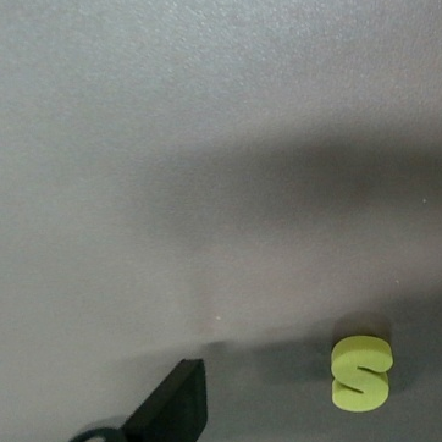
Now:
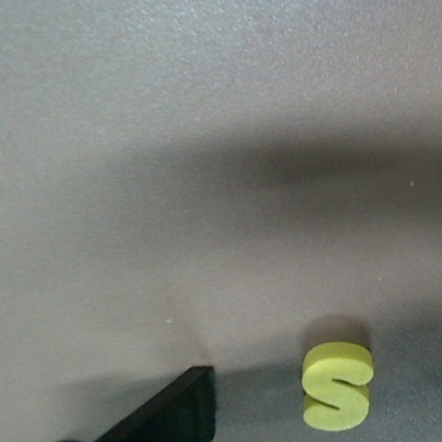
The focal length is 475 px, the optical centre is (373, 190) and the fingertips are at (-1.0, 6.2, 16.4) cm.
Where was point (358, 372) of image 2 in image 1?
[379, 361]
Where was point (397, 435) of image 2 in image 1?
[412, 416]
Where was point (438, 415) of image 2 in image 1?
out of view
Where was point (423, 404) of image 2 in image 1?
[434, 390]
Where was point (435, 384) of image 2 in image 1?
out of view
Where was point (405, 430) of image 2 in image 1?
[420, 412]
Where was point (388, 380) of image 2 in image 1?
[405, 367]
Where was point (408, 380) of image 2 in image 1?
[422, 368]
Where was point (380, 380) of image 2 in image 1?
[398, 367]
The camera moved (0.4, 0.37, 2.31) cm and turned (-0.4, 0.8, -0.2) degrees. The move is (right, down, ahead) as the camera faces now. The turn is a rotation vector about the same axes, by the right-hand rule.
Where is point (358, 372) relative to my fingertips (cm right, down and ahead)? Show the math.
Same point in image 1: (379, 361)
Lens distortion: small
Without the rotation = (379, 361) rotated by (0.4, -0.8, 0.2) degrees = (372, 357)
Parallax in y = 357 - 372 = -15 px
Pixels from centre = 357 - 190 = 167 px
Depth = (focal length * move down - pixels from centre * move ahead) / parallax = (475 * 0.37 - 167 * 2.31) / (-15) = (175.75 - 385.77) / (-15) = -210.02 / (-15) = 14.0 cm
Right of the camera = (x - centre x) * depth / focal length = (358 - 373) * 14.0 / 475 = -0.4 cm
Down from the camera = (y - centre y) * depth / focal length = (372 - 190) * 14.0 / 475 = 5.4 cm
Offset = (right, down, depth) - fingertips = (-0.4, 5.4, 14.0) - (-1.0, 6.2, 16.4) = (0.6, -0.8, -2.4) cm
Between the fingers? maybe
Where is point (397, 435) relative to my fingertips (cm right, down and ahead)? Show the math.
Same point in image 1: (412, 416)
Lens distortion: small
Without the rotation = (412, 416) rotated by (0.4, -0.8, 0.2) degrees = (404, 412)
Parallax in y = 412 - 435 = -23 px
Pixels from centre = 412 - 190 = 222 px
Depth = (focal length * move down - pixels from centre * move ahead) / parallax = (475 * 0.37 - 222 * 2.31) / (-23) = (175.75 - 512.82) / (-23) = -337.07 / (-23) = 14.7 cm
Right of the camera = (x - centre x) * depth / focal length = (397 - 373) * 14.7 / 475 = 0.7 cm
Down from the camera = (y - centre y) * depth / focal length = (435 - 190) * 14.7 / 475 = 7.6 cm
Offset = (right, down, depth) - fingertips = (0.7, 7.6, 14.7) - (-1.0, 6.2, 16.4) = (1.7, 1.4, -1.7) cm
Between the fingers? maybe
